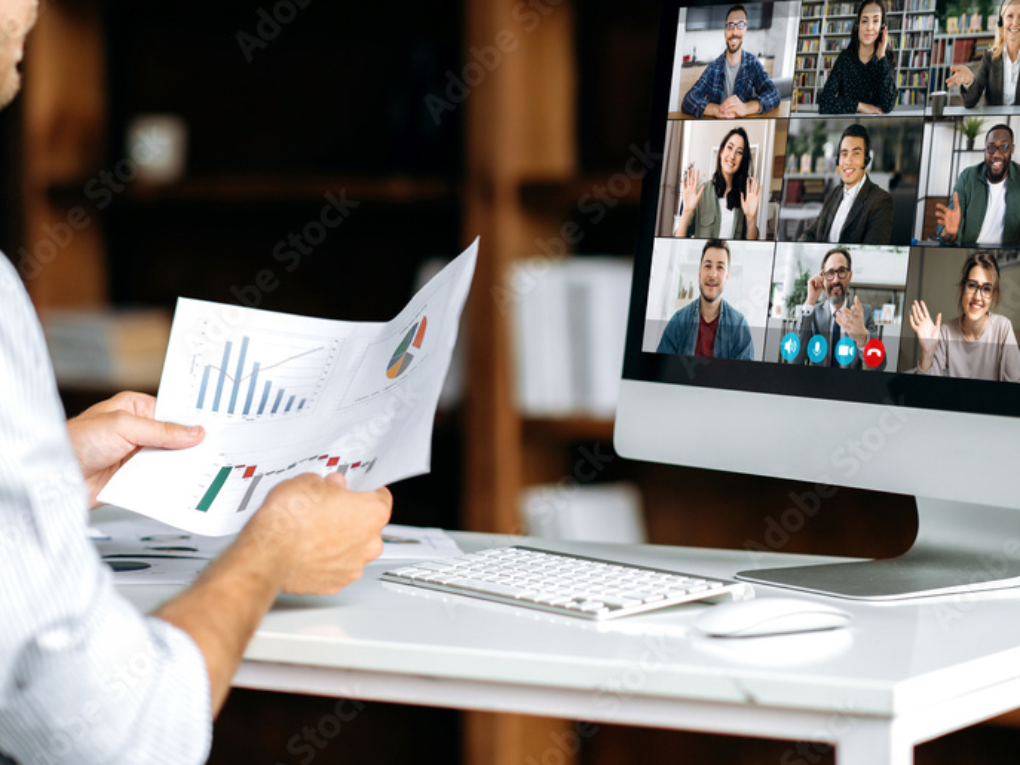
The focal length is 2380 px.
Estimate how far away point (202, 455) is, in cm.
177.9
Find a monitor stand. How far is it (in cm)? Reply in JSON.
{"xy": [931, 557], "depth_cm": 179.2}
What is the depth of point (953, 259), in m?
1.73
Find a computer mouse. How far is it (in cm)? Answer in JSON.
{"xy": [769, 618], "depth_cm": 158.0}
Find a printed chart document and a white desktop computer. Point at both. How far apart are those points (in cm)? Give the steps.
Printed chart document: at (293, 404), depth ≈ 179.2 cm
White desktop computer: at (873, 245), depth ≈ 176.0 cm
Gap in the image plane ≈ 44.8 cm
Depth gap = 179.2 - 176.0 = 3.2 cm
Distance = √(gap in the image plane² + depth gap²) = √(44.8² + 3.2²) = 44.9 cm
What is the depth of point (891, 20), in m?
1.78
